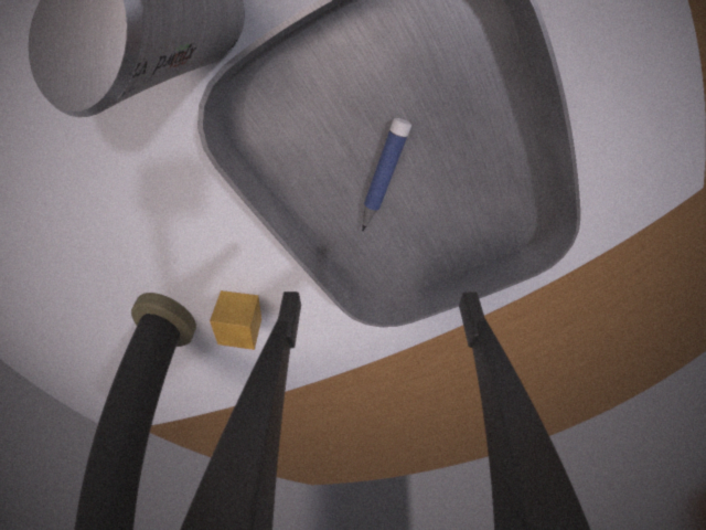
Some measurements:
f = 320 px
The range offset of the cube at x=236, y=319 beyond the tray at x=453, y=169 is 7.3 cm.
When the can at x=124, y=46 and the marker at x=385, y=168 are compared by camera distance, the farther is the marker.
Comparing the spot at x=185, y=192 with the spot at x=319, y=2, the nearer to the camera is the spot at x=319, y=2.
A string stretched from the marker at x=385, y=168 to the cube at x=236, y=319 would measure 20.4 cm.
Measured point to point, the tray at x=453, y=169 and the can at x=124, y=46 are 22.1 cm apart.
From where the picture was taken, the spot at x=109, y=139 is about 20.1 cm away.
